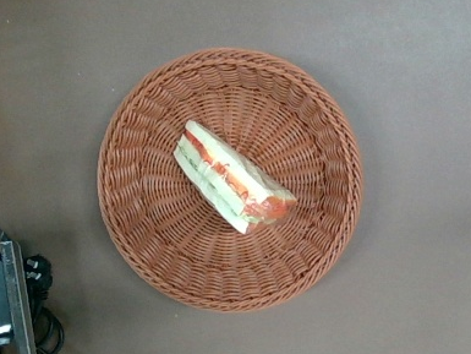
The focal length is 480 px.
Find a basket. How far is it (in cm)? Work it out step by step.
Position in the image: (252, 97)
Opposite edges: (98, 179), (361, 179)
Apparent span = 361 - 98 = 263 px
Actual span: about 29.1 cm
Depth = focal length * actual span / apparent span = 480 * 29.1 / 263 = 53.1 cm
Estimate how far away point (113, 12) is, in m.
0.534
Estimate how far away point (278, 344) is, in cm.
62.9
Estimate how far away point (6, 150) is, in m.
0.569
